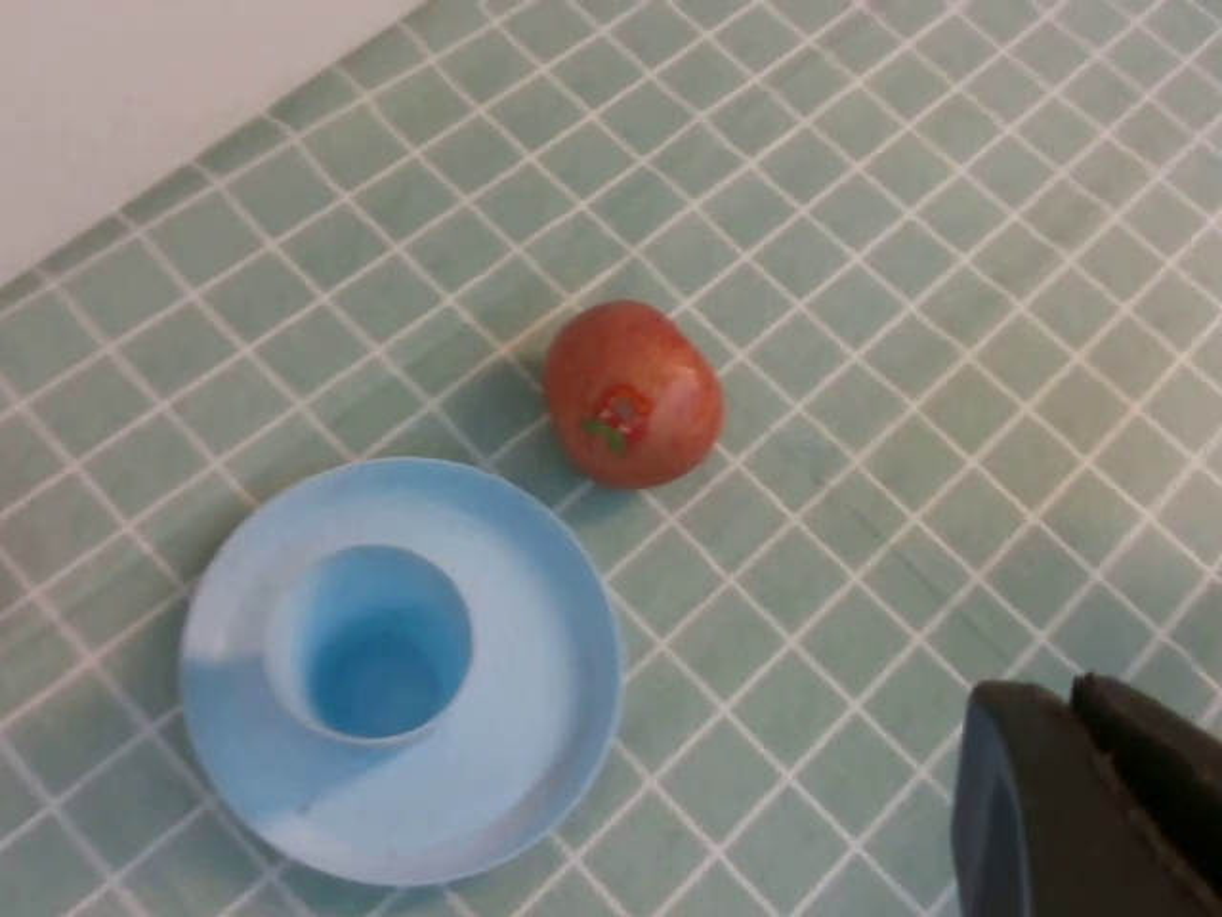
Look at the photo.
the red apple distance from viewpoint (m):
0.527
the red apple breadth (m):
0.078
